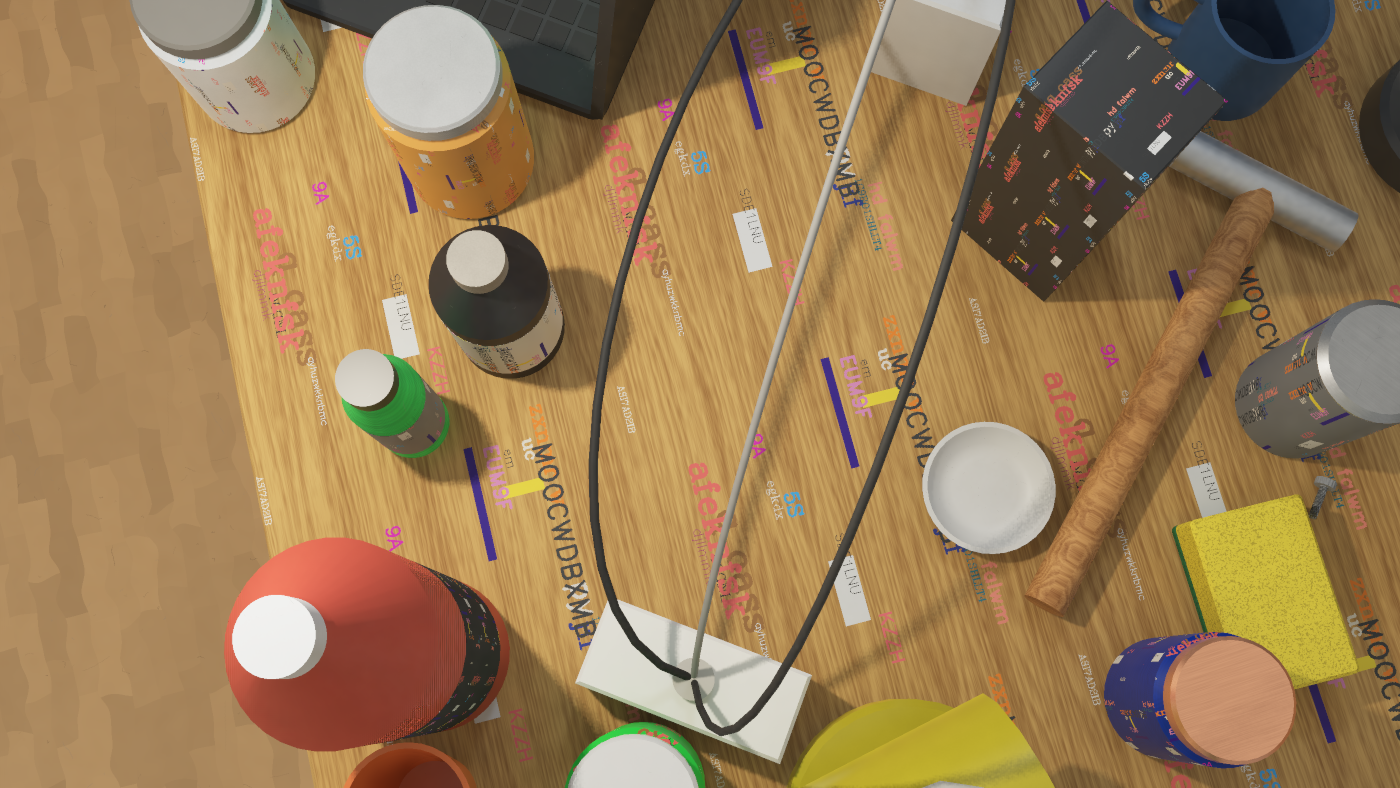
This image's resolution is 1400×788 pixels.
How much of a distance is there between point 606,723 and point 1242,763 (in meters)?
0.340

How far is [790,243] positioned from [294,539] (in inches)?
13.61

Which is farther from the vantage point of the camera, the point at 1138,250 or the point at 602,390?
the point at 1138,250

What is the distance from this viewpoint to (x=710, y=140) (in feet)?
2.868

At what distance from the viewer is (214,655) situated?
1462 mm

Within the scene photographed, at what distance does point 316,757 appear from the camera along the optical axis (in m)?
0.799

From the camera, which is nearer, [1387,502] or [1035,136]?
[1035,136]

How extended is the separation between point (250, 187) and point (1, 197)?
2.831 ft

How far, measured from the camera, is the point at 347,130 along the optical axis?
876mm

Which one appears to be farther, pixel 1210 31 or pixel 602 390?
pixel 1210 31

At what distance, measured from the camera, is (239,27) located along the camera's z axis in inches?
30.12

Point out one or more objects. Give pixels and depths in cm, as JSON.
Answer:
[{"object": "bottle", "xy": [392, 403], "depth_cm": 73.1}, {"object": "bolt", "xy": [1321, 494], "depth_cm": 82.1}]

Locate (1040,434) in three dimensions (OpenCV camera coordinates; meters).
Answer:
(0.203, 0.024, 0.837)

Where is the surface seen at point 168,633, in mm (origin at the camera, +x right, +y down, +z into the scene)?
(-557, 251, 1467)

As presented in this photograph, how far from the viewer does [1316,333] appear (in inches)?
28.95

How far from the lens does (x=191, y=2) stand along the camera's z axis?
2.514 ft

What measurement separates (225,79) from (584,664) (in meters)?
0.387

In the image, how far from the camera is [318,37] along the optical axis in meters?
0.888
